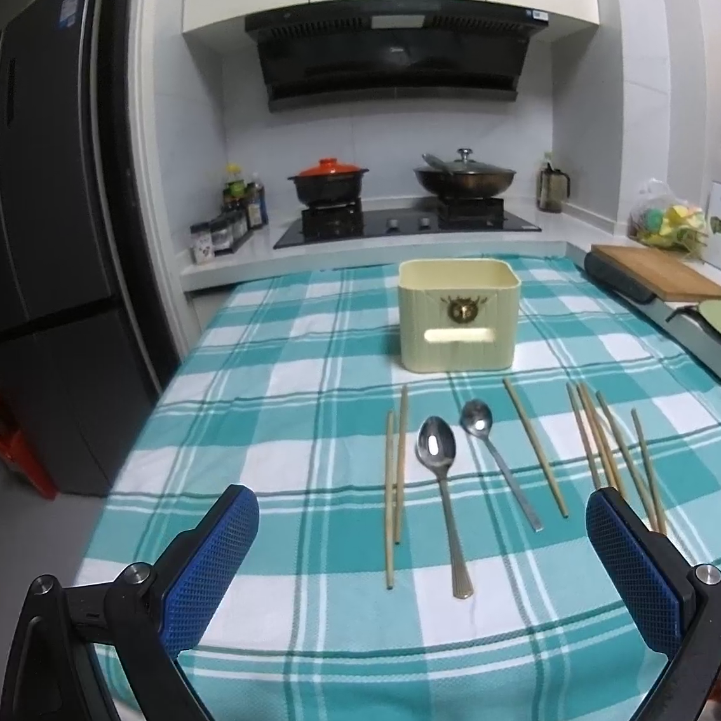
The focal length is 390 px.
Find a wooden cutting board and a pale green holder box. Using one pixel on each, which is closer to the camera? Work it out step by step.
Wooden cutting board: pixel (661, 271), depth ≈ 69.9 cm
Pale green holder box: pixel (456, 305), depth ≈ 48.8 cm
Compare the depths: 48.8 < 69.9
Closer to the camera: pale green holder box
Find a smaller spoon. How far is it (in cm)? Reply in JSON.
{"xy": [478, 420], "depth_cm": 43.5}
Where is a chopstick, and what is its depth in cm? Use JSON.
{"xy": [534, 440], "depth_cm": 42.0}
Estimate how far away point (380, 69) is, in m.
0.986
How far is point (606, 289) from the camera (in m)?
0.818
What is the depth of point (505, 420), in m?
0.456
